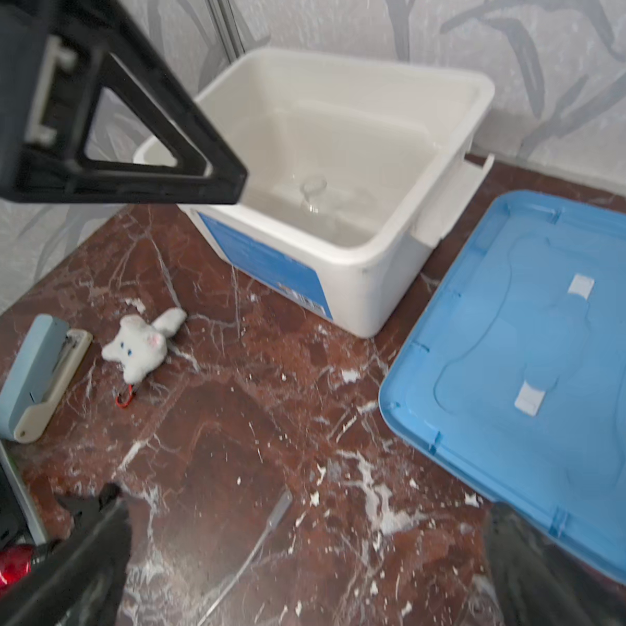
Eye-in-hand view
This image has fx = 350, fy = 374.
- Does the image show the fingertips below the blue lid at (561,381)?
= yes
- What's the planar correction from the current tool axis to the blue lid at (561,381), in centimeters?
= 25.3 right, 11.9 down
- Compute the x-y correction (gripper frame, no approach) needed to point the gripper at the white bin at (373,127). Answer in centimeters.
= 9.3 right, 8.6 up
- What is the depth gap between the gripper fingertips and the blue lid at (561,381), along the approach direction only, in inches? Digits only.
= 8.4
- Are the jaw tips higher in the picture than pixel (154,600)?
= yes
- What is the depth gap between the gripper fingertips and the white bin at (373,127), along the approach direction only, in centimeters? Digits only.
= 42.4
